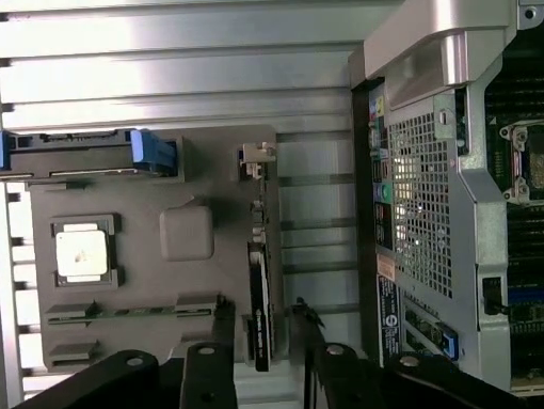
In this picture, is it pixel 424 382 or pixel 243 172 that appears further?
pixel 243 172

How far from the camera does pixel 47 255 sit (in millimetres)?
357

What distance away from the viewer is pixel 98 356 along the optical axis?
1.202 ft

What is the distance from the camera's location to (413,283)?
30.5 centimetres

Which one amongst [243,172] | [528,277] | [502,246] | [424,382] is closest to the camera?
[424,382]

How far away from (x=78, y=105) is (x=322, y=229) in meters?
0.247

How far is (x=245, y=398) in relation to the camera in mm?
392

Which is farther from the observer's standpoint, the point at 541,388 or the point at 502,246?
the point at 541,388

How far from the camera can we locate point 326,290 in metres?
0.393

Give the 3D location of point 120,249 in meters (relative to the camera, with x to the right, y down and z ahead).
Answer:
(-0.134, 0.040, 0.364)

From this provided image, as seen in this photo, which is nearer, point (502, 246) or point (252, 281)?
point (502, 246)

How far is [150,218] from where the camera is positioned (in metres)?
0.366

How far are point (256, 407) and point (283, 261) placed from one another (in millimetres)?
138

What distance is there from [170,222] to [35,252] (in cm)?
20.0

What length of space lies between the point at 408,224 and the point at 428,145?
0.215ft

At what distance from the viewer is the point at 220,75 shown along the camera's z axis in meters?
0.371

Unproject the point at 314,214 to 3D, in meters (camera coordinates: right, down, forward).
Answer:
(0.038, 0.009, 0.387)

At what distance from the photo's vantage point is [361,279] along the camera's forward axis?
1.242ft

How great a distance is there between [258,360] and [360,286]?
0.118m

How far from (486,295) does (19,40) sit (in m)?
0.408

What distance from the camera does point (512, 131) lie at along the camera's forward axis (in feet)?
1.231

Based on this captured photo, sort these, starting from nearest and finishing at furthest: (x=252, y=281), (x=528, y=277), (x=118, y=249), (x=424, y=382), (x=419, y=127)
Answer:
1. (x=424, y=382)
2. (x=419, y=127)
3. (x=252, y=281)
4. (x=118, y=249)
5. (x=528, y=277)

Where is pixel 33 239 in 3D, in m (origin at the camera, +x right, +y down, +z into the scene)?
(-0.210, 0.031, 0.357)
